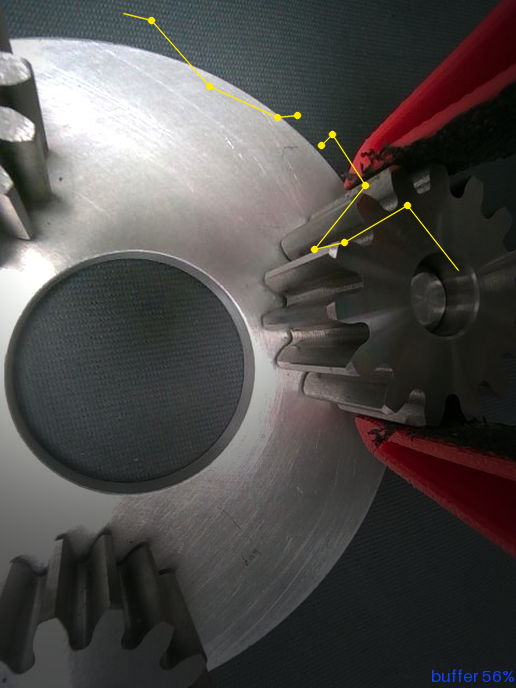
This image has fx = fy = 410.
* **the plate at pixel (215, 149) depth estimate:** 9.3 cm.
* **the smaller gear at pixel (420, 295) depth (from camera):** 8.2 cm.
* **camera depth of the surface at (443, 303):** 8.3 cm.
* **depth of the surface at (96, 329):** 8.8 cm.
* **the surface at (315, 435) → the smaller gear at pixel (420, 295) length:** 4.1 cm.
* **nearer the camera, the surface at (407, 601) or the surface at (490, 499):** The surface at (490, 499).
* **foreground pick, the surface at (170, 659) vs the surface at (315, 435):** The surface at (170, 659).
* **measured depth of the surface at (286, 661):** 10.3 cm.
